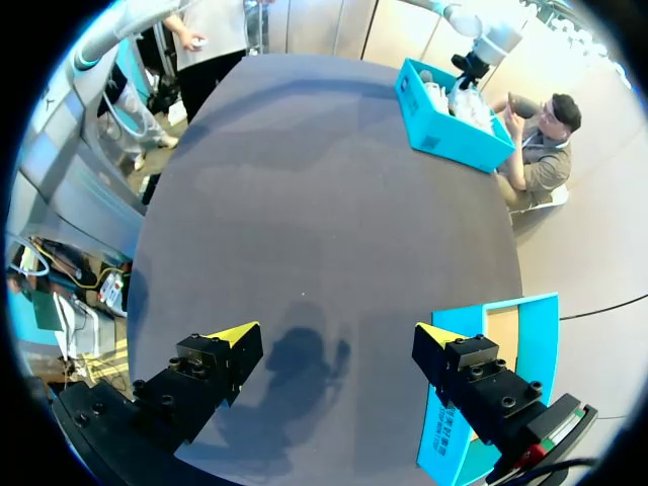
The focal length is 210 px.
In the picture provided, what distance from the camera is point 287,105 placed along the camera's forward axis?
0.494 m

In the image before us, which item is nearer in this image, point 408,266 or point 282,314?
point 282,314

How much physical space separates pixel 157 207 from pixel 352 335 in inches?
19.92

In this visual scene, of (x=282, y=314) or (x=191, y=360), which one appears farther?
(x=282, y=314)

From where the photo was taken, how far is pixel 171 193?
0.369 meters

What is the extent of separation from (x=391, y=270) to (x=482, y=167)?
47.0cm

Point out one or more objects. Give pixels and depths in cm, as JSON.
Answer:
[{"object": "dark tabletop", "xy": [305, 203], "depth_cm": 40.5}]

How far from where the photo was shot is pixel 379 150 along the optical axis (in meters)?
0.478

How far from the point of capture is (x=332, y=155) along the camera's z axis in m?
0.452

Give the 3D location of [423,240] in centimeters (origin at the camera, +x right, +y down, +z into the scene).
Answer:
(17.7, -1.8, 41.7)

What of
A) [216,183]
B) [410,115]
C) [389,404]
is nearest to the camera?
[389,404]

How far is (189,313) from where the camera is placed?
30.8cm

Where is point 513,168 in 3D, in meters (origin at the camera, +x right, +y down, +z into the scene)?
(0.993, -0.455, 0.837)

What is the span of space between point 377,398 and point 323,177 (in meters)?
0.445

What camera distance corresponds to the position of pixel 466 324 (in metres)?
0.271

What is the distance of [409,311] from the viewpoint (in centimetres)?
36.8

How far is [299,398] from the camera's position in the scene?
295 millimetres

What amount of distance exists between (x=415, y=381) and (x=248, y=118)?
0.728m
